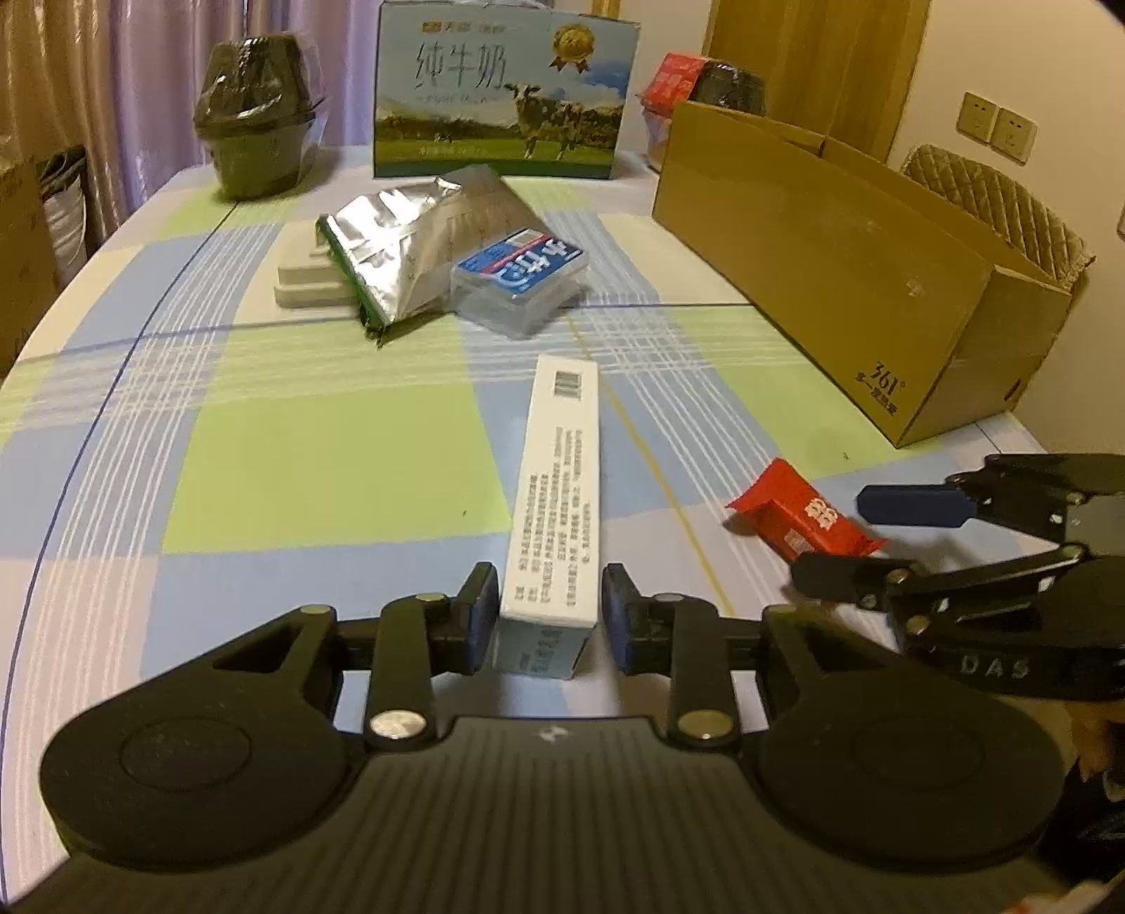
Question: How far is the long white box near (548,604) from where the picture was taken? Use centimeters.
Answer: 13.0

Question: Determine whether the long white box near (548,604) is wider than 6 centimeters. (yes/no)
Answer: No.

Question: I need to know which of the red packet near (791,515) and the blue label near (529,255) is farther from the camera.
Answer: blue label

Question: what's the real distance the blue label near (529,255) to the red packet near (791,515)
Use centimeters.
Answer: 21.9

